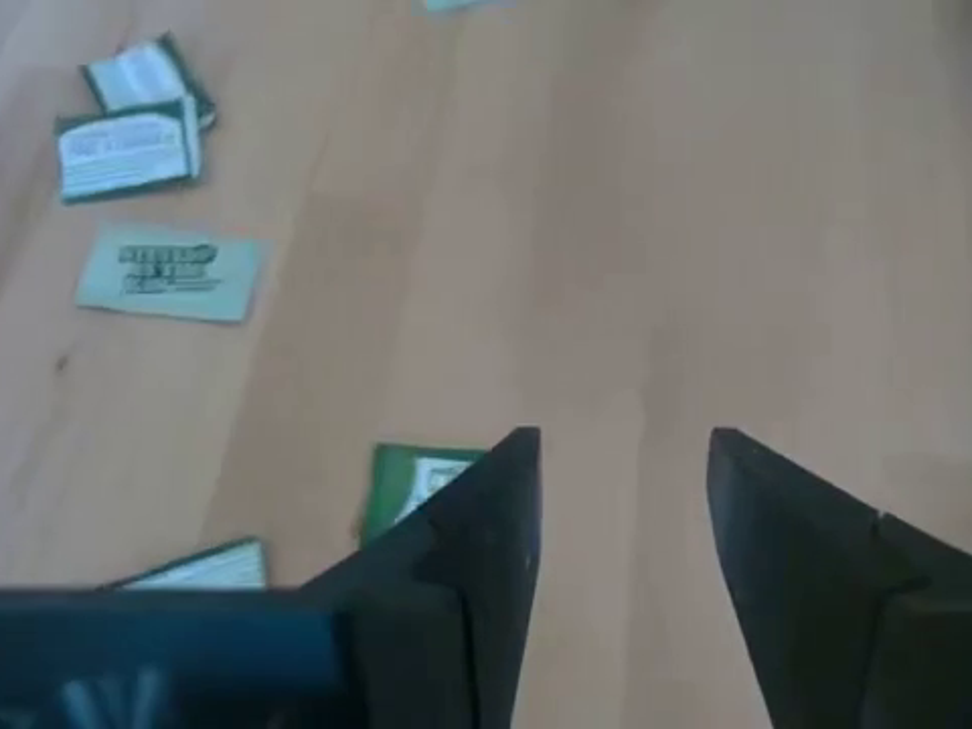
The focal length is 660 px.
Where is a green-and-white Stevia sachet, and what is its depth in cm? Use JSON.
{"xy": [144, 77], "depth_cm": 26.9}
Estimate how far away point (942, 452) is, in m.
0.247
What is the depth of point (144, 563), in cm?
20.3
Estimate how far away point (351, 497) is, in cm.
21.7
